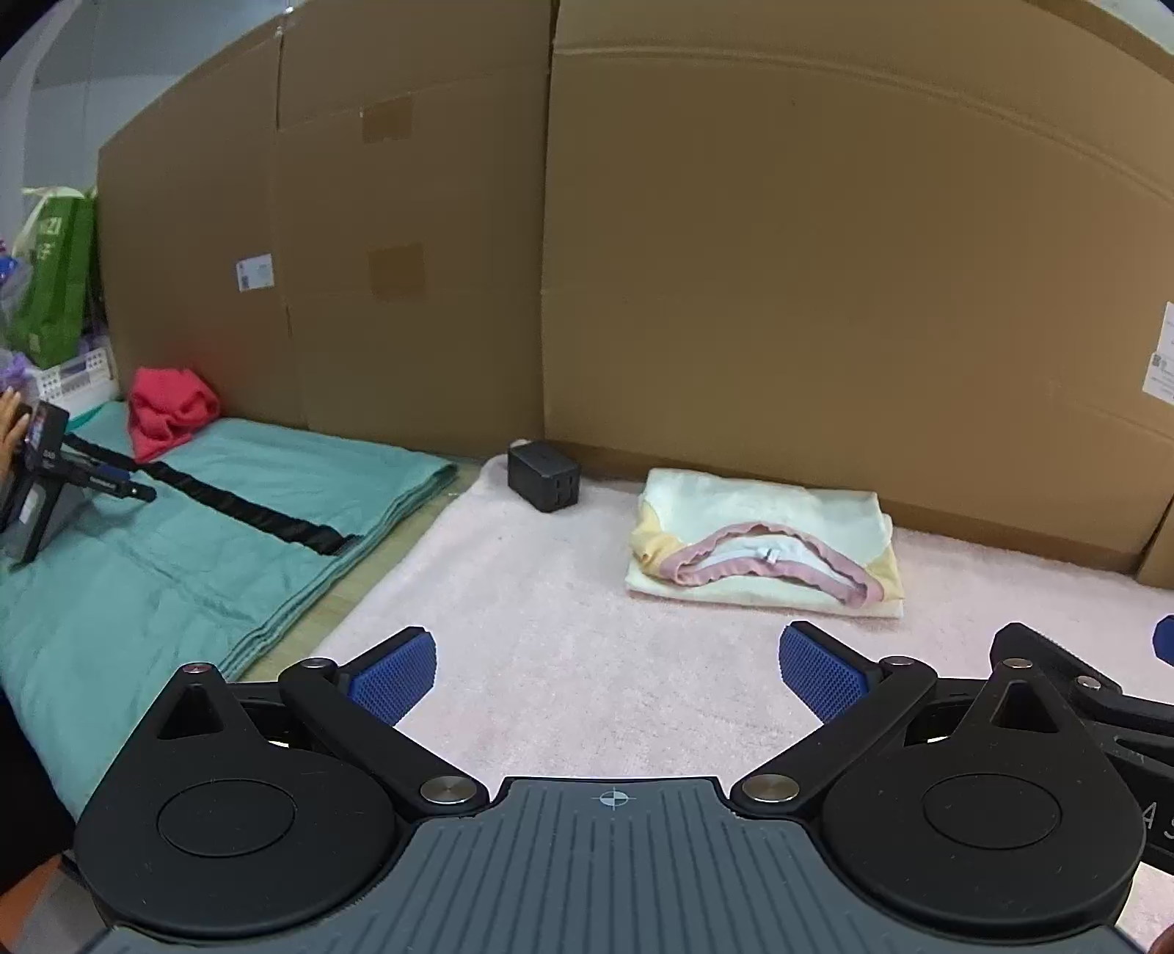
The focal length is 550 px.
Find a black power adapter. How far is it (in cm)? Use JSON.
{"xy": [544, 478], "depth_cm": 45.5}
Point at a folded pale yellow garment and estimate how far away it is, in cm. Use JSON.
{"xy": [764, 547], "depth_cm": 38.6}
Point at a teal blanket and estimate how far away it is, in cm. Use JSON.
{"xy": [184, 544], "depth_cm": 40.2}
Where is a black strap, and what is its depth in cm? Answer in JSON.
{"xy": [250, 511], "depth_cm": 45.3}
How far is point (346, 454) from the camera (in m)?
0.550
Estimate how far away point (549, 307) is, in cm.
44.9
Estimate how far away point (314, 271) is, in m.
0.510
